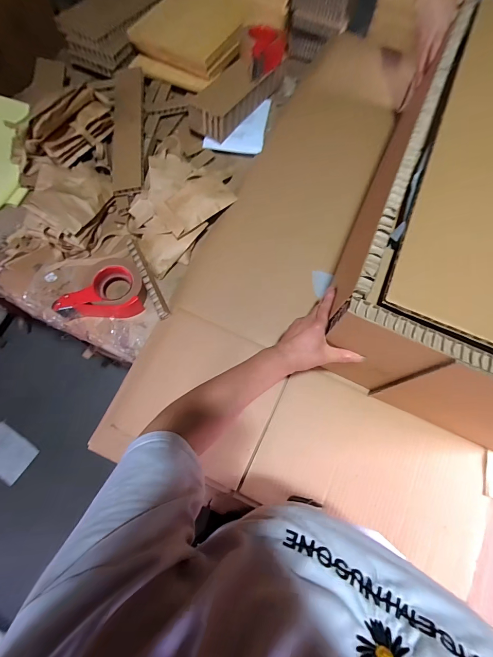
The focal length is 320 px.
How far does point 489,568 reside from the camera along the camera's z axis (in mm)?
528

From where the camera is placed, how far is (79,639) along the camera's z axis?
5.91 inches

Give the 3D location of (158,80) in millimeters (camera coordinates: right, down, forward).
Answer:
(-254, -716, 913)

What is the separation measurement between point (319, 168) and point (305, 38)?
1225 mm

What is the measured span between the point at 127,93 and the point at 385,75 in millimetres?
719

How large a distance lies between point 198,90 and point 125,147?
290 mm

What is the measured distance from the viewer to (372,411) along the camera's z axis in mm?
604

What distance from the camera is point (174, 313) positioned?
0.644 metres

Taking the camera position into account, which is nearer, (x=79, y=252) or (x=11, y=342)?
(x=79, y=252)

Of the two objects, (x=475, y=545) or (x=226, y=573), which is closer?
(x=226, y=573)

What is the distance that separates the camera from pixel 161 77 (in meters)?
0.907

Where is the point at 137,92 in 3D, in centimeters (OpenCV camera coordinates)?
(-28.8, -62.5, 83.6)

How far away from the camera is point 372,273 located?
1.362 ft

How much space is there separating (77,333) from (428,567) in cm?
80.2

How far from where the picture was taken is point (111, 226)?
2.675 ft

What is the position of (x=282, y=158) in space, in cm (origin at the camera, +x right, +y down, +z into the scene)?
(9.7, -45.7, 84.8)

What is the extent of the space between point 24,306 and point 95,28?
2.613 feet

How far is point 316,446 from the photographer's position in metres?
0.584

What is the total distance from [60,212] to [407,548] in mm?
942

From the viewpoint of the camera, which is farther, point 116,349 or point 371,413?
point 116,349

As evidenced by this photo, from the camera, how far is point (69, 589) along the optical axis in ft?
0.556

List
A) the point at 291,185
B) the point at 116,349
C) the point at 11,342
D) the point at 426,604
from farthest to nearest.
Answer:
the point at 11,342
the point at 291,185
the point at 116,349
the point at 426,604

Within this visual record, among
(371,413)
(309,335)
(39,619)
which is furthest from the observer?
(371,413)
